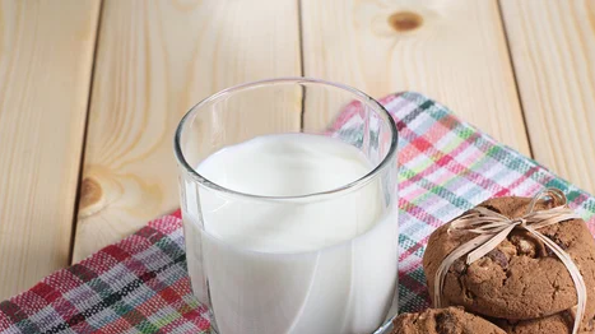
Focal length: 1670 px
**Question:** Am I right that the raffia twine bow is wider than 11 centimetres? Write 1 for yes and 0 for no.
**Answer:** 0

